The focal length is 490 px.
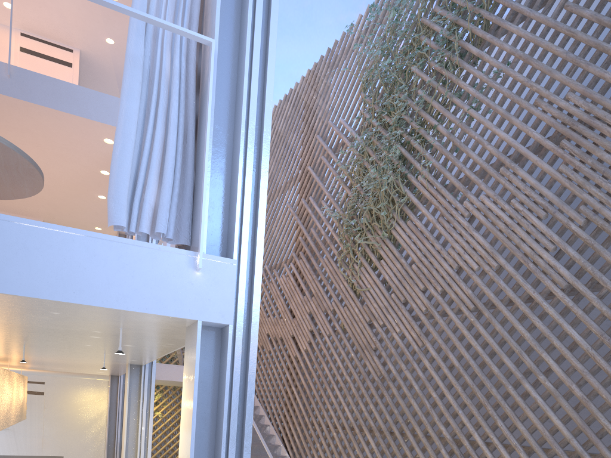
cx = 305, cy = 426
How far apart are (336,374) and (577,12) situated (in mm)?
2398

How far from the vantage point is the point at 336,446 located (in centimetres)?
390

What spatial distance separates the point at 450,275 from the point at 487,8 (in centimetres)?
147

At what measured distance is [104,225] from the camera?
442 cm

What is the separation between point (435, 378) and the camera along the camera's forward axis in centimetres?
294

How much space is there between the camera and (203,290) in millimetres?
1213

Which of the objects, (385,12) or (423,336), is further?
(385,12)

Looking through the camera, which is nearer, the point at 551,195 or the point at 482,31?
the point at 551,195

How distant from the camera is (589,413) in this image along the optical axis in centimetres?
344

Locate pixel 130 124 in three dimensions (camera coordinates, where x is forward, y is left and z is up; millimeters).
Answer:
(1206, 429, 742)

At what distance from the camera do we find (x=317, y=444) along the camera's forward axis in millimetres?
4031

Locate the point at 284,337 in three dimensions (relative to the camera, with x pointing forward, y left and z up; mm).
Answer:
(4605, 193, 836)

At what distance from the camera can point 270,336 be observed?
4829 millimetres

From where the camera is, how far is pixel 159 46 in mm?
1237

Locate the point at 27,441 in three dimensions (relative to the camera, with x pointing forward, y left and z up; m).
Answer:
(6.01, 3.41, -0.18)

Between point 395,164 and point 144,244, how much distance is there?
265 centimetres

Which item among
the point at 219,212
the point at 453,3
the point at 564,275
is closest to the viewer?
the point at 219,212

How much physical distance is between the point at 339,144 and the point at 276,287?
4.36ft

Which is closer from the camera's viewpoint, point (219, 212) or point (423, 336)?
point (219, 212)

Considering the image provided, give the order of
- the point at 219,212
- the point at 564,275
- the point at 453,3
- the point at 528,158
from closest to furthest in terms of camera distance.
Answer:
the point at 219,212 < the point at 564,275 < the point at 528,158 < the point at 453,3

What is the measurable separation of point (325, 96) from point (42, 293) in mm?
4210

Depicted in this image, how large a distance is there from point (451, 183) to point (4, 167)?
2.42 meters

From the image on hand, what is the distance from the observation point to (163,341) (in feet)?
5.55
